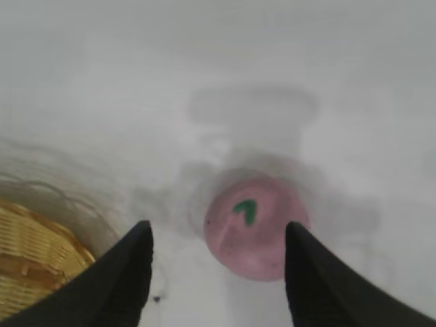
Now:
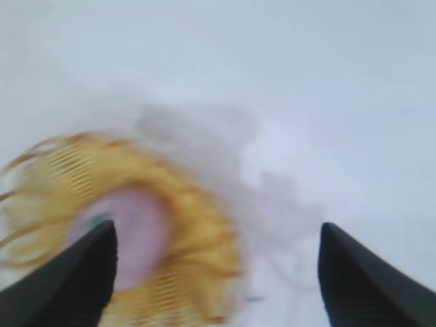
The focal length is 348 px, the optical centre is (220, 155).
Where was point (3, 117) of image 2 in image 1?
out of view
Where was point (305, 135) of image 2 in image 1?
[166, 136]
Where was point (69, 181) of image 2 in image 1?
out of view
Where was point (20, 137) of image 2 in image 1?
out of view
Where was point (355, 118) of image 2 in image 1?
[210, 107]
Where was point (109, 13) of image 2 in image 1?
out of view
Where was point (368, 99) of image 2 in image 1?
[219, 85]
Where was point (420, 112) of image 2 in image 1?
[277, 83]
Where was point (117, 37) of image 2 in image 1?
out of view
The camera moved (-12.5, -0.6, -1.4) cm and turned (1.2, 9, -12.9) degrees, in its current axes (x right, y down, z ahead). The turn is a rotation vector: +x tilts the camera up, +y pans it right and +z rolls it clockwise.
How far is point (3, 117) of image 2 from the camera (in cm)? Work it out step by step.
Same point in image 1: out of view, so can't triangulate
Depth ≈ 22.9 cm
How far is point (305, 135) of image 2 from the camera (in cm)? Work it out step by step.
Same point in image 1: (166, 136)
Lens distortion: small
With the camera's turn undone = (166, 136) rotated by (-1.2, -9, 12.9) degrees = (114, 124)
Parallax in x = 114 - 305 = -191 px
Pixels from centre = 114 - 220 = -106 px
Depth = (focal length * move right - pixels from centre * move ahead) / parallax = (348 * (-12.5) - (-106) * (-1.4)) / (-191) = (-4350 - 148.4) / (-191) = -4498.4 / (-191) = 23.6 cm
